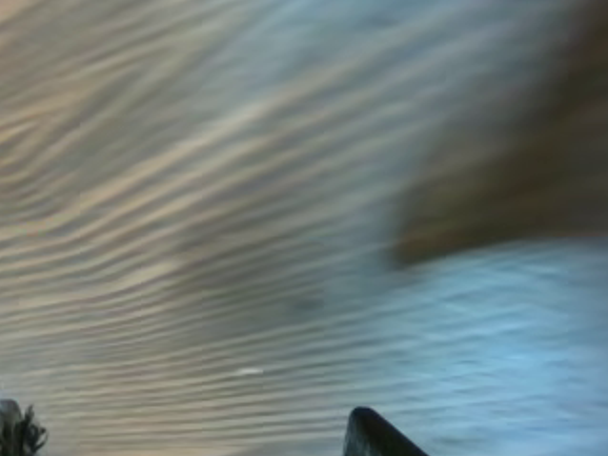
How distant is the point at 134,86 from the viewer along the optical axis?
11.3cm

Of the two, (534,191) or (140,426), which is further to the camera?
(140,426)

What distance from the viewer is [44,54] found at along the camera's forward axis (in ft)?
0.378

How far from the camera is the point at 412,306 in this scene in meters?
0.119

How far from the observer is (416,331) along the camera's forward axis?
0.122 m

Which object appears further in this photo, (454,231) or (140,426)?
(140,426)

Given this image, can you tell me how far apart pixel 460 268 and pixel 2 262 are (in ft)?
0.359

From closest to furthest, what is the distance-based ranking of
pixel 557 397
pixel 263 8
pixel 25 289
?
1. pixel 263 8
2. pixel 557 397
3. pixel 25 289

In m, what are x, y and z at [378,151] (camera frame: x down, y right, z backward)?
(-0.013, 0.012, -0.106)

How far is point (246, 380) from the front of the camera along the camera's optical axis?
14.2cm

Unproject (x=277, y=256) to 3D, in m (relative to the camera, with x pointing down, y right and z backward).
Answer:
(0.006, -0.006, -0.123)

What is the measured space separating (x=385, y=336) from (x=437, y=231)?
0.026m

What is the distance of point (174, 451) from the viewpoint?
163mm

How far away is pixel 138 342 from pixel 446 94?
0.092 m

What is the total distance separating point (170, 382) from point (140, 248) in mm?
38

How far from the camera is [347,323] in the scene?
4.94 inches

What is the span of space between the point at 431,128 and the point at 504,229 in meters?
0.021

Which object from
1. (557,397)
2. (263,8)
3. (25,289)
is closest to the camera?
(263,8)

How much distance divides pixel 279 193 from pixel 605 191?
51 millimetres

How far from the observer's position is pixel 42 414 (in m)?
0.176

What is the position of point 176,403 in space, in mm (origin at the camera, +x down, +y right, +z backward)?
(44, -32, -154)

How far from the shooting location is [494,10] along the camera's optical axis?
9.2 centimetres

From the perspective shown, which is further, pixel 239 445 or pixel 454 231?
pixel 239 445
